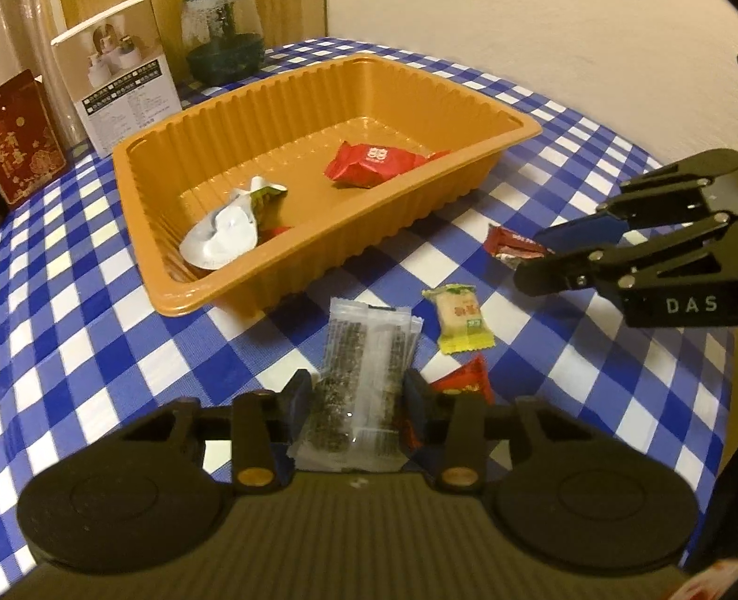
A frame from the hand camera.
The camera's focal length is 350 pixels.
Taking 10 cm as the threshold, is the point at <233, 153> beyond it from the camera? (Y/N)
Y.

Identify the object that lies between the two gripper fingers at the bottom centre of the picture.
It is a clear plastic packet with dark contents.

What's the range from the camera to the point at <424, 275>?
The point at <424, 275> sits about 21.2 cm away.

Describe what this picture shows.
A black gripper reaches toward wrapped snacks on a checkered tablecloth, beside an orange plastic basket holding more wrapped items, while another black gripper reaches in from the right.

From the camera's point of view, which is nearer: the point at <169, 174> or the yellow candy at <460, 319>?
The closer one is the yellow candy at <460, 319>.

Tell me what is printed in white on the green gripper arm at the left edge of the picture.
The arm with white lettering is at the right edge, not the left, and it is dark rather than green, with the letters "DAS" visible.

